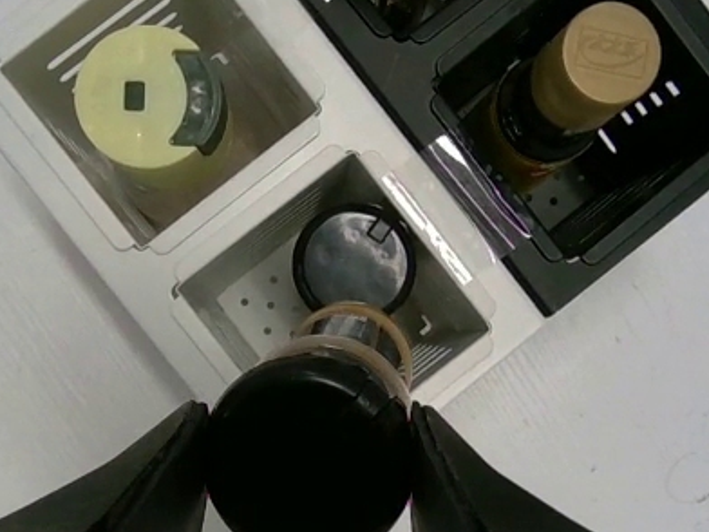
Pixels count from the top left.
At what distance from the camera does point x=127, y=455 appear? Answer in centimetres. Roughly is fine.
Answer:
11 centimetres
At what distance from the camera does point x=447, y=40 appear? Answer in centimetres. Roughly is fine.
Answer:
24 centimetres
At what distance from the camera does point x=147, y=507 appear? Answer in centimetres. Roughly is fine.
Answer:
9 centimetres
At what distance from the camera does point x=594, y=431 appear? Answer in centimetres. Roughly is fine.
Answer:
37 centimetres
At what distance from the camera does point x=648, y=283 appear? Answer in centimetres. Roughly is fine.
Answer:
37 centimetres
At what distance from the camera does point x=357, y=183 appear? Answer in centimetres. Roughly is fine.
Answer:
25 centimetres
